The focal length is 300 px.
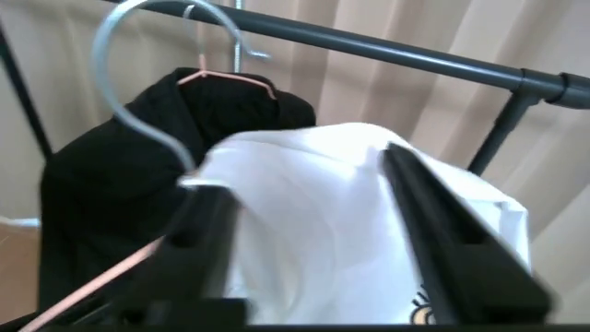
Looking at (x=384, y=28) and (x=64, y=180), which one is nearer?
(x=64, y=180)

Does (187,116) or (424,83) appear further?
(424,83)

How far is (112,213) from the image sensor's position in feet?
1.324

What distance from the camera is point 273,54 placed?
1.997 feet

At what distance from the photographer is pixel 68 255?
16.26 inches

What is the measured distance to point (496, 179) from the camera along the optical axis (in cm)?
62.8

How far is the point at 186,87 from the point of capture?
38.9 centimetres

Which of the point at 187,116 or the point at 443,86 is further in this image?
the point at 443,86

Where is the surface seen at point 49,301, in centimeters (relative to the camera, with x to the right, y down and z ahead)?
(-35.3, 19.3, 42.5)

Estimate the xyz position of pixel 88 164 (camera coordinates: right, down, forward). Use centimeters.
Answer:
(-24.7, -0.4, 35.7)

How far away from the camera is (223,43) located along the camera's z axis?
61.3cm

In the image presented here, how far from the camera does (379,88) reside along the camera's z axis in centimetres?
58.8

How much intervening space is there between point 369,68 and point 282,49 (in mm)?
177

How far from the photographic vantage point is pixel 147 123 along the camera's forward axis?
37.5 cm

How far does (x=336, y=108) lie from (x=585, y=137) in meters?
0.457

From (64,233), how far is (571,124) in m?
0.835

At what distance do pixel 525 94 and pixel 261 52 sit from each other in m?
0.461

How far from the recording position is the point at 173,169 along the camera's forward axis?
1.323 feet

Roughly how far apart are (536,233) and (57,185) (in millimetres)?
912

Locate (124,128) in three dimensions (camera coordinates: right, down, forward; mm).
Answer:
(-206, -48, 361)

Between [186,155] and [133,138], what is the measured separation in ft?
0.222
